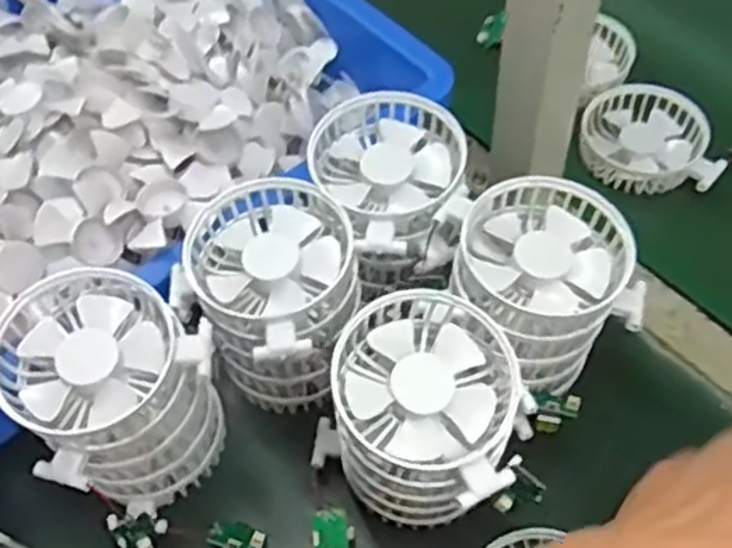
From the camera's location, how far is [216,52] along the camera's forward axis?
60.7 cm

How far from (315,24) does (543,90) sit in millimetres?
218

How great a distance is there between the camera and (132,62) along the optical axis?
576 millimetres

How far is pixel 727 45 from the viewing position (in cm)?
84.9

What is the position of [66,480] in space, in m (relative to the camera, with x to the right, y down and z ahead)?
(-0.152, 0.106, 0.418)

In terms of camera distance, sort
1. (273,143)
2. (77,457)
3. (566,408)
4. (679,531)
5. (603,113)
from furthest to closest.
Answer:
1. (603,113)
2. (273,143)
3. (566,408)
4. (77,457)
5. (679,531)

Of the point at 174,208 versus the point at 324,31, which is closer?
the point at 174,208

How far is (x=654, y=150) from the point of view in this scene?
2.046 ft

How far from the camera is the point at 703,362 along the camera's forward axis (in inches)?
20.87

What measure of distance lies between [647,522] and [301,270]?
0.217m

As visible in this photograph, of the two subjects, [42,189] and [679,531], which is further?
[42,189]

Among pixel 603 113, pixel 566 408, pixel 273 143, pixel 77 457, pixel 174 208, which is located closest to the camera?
pixel 77 457

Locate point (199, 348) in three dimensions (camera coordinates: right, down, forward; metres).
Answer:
(-0.084, 0.039, 0.420)

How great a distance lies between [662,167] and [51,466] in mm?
455

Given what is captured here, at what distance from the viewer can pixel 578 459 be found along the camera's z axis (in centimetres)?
46.4

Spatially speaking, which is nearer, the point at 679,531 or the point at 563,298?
the point at 679,531

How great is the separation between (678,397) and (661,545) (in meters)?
0.161

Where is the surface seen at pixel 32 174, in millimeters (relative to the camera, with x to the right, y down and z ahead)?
(-208, -61, 527)

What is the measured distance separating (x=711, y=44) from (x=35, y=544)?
30.54 inches

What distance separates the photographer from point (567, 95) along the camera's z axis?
0.533m

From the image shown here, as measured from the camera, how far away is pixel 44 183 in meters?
0.532

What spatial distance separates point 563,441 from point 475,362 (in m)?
0.091

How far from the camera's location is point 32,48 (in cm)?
68.2
